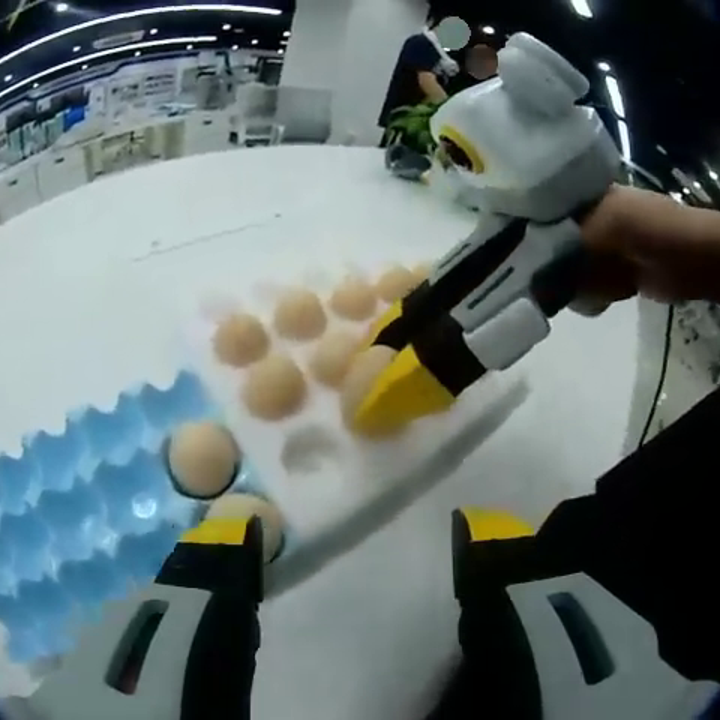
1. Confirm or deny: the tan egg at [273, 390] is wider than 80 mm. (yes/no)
no
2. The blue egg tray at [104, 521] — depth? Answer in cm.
12.3 cm
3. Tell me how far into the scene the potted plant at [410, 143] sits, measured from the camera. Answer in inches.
29.0 in
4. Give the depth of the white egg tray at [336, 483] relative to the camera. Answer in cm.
17.5 cm
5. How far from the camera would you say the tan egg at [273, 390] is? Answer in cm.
19.6 cm
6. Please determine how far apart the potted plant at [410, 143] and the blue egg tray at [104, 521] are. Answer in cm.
99.4 cm
